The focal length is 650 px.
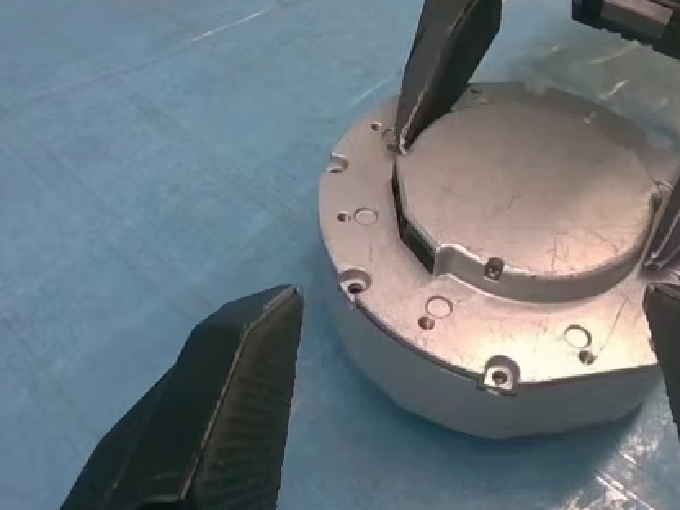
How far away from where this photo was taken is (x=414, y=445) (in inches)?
6.01

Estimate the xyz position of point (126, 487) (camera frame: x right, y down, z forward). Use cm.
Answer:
(-2.0, 2.2, 6.4)

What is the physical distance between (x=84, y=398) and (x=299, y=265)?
0.066 m

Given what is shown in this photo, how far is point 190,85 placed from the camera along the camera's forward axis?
250 mm

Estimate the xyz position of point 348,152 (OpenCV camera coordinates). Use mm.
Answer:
(3, -26, 161)

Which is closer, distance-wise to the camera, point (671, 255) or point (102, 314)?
point (671, 255)

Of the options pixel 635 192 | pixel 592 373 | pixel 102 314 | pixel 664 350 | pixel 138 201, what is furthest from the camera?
pixel 138 201

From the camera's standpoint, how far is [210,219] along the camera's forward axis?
20.4cm

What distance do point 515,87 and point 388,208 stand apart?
58 millimetres

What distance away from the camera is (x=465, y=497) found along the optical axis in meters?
0.144

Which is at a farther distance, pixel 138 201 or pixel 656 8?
pixel 138 201

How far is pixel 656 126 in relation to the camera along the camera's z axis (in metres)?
0.224

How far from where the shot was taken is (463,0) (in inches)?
6.18

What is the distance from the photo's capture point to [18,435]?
16.2 centimetres

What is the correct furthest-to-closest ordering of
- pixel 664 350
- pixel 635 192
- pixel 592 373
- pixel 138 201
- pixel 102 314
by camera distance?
pixel 138 201 > pixel 102 314 > pixel 635 192 > pixel 592 373 > pixel 664 350

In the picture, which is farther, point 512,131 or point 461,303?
point 512,131

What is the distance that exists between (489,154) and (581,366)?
0.185 feet

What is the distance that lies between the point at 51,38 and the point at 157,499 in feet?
0.859

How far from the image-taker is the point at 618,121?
15.9 cm

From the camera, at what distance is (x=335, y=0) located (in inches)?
11.32

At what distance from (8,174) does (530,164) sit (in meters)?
0.171

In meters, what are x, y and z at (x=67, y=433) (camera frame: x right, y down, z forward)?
(-0.065, 0.043, 0.161)

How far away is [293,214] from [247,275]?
0.087 ft
